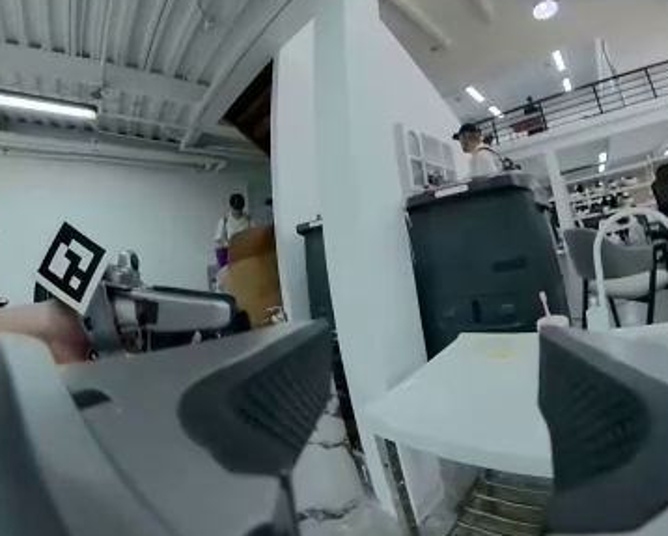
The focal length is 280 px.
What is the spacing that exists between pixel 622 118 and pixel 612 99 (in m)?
0.453

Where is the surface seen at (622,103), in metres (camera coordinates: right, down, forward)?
(5.337, -2.859, 2.786)

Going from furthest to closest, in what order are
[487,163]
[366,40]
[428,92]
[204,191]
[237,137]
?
[204,191] > [237,137] > [428,92] > [487,163] > [366,40]

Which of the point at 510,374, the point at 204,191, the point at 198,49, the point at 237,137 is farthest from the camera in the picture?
the point at 204,191

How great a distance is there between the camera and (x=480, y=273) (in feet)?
2.993

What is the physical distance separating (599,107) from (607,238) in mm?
5298

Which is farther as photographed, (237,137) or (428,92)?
(237,137)

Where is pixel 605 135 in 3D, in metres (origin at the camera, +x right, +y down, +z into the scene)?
(5.044, -2.268, 3.220)

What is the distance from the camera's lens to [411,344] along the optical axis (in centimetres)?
104.9

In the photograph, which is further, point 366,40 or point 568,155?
point 568,155

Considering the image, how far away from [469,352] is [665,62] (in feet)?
22.003

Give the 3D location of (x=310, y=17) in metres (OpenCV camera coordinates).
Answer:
(-0.270, -1.506, 1.367)

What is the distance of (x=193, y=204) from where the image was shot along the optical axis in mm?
3867

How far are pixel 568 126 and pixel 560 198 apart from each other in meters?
1.581

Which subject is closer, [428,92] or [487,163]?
[487,163]

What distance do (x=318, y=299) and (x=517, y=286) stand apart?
1012 mm

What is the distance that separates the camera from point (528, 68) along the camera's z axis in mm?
3882

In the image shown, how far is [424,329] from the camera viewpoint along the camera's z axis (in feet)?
3.680

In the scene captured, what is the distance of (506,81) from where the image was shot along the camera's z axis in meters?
4.420

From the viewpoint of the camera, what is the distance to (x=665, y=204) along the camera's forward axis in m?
1.417

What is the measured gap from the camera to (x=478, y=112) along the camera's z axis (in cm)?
542.5

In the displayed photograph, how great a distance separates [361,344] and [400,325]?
15.1cm

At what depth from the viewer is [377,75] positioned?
96.9 centimetres
